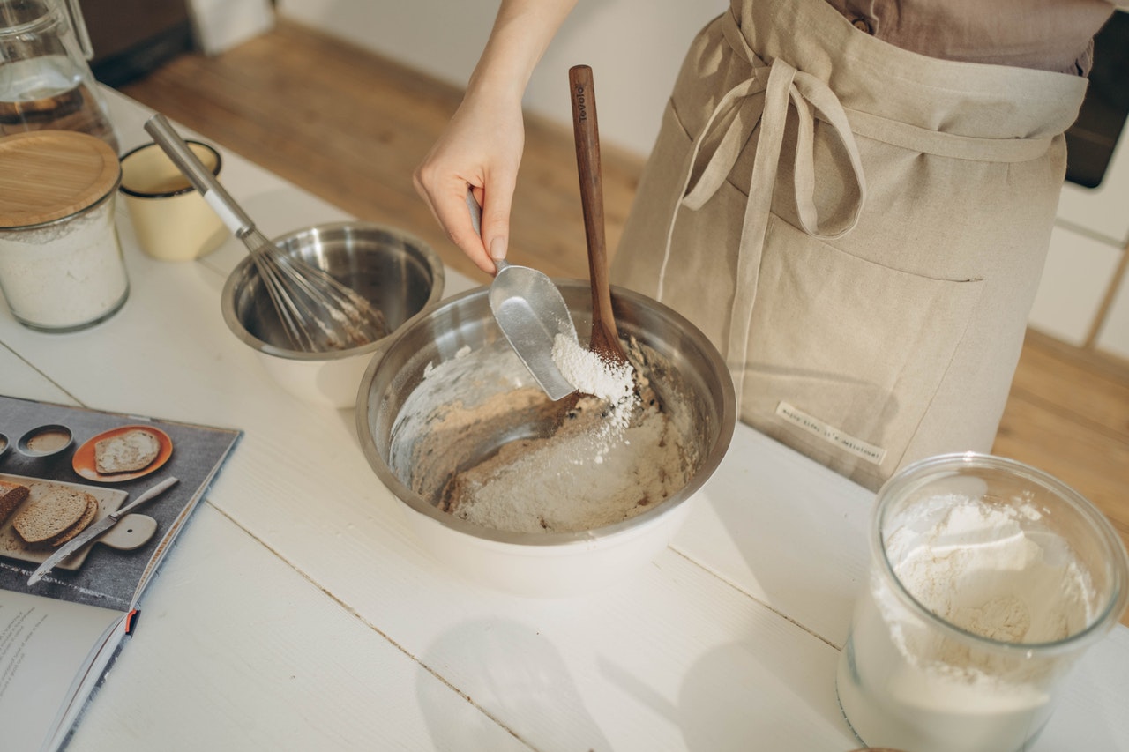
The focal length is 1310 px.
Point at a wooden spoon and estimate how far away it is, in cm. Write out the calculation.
Location: (593, 214)
Opposite edges: (579, 65), (609, 361)
Size in the image = sqrt((609 - 579)**2 + (361 - 65)**2) = 298 px
Real size ~ 20.4 cm
Depth = focal length * real size / size in the image = 1310 * 20.4 / 298 = 89.7 cm
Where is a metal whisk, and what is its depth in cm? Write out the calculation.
Location: (280, 270)
Opposite edges: (147, 121), (357, 345)
Size in the image = sqrt((357 - 147)**2 + (345 - 121)**2) = 307 px
Real size ~ 24.4 cm
Depth = focal length * real size / size in the image = 1310 * 24.4 / 307 = 104.1 cm
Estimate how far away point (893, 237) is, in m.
0.968
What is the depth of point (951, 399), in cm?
102.7
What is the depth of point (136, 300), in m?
1.135
